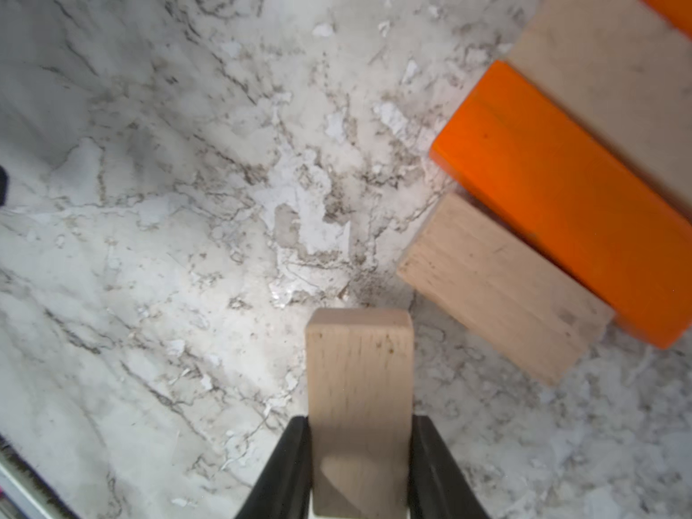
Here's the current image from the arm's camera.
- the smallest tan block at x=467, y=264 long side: 59 millimetres.
